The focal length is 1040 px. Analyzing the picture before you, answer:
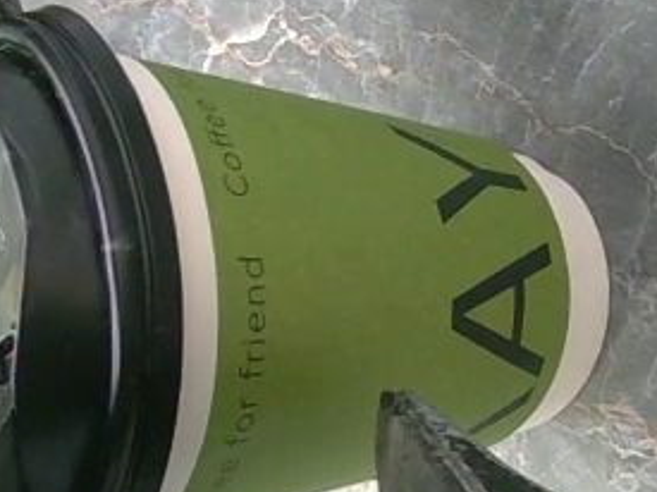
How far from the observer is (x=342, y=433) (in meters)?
0.161

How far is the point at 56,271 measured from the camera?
0.130 meters

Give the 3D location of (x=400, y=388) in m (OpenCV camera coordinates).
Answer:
(0.011, 0.023, 0.166)

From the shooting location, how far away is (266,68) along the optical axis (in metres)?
0.301

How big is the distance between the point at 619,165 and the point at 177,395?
0.350ft

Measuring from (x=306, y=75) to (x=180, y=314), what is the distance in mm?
161

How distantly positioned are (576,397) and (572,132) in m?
0.053

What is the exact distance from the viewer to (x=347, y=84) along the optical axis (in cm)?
27.1

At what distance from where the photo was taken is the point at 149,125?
143 mm

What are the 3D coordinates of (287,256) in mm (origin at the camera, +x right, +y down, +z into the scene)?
(-6, 2, 149)

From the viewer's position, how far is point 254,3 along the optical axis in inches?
12.12

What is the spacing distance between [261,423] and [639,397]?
0.085 meters

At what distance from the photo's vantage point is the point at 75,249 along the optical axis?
0.131 m

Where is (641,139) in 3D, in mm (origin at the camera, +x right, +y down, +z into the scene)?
(57, -19, 200)

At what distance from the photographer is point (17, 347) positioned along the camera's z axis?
129 mm

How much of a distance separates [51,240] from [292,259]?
1.41 inches

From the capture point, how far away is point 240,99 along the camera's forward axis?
16.2 centimetres
